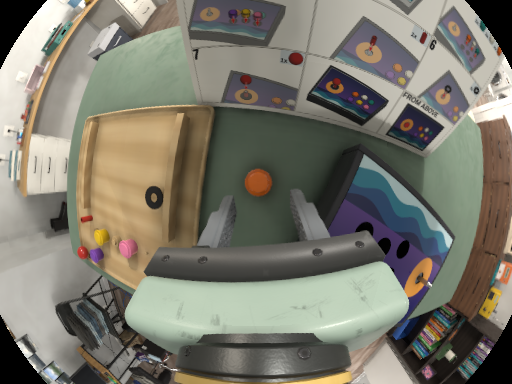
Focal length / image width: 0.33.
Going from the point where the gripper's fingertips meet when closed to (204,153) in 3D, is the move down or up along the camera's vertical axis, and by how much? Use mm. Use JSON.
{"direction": "up", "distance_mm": 63}

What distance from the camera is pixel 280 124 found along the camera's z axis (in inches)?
9.00

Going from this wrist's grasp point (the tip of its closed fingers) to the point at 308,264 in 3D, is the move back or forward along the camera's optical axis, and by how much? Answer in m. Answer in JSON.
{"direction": "back", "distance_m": 0.102}

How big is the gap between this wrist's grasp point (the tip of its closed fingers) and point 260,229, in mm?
89

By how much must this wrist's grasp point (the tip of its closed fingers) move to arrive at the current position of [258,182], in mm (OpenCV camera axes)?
(-3, -21, 44)

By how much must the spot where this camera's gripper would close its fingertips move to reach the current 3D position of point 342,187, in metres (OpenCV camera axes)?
(0.091, -0.014, 0.013)

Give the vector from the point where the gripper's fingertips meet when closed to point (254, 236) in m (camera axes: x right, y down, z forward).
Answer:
(-0.009, 0.055, 0.078)

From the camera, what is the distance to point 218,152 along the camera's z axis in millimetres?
237

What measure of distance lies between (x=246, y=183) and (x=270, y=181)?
3.0 cm

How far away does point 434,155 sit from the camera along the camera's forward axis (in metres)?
0.21

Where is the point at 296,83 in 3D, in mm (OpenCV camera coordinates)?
(49, -132, 175)

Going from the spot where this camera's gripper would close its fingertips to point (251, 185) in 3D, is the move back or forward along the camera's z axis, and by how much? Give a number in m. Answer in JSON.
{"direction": "forward", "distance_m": 0.045}

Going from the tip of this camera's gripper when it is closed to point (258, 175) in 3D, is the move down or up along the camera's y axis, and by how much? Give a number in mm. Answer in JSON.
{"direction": "up", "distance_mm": 29}

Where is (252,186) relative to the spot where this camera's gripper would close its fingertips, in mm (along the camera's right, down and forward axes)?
(-11, -16, 45)

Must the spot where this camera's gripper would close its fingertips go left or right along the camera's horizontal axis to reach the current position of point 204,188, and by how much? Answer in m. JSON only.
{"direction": "left", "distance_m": 0.081}

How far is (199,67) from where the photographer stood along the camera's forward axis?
6.63 inches

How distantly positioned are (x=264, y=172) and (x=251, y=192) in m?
0.03

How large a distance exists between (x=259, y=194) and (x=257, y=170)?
0.098 ft

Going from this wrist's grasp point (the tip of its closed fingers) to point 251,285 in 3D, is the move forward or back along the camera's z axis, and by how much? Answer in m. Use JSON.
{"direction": "back", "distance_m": 0.108}

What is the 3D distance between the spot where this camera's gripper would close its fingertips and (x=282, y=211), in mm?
81
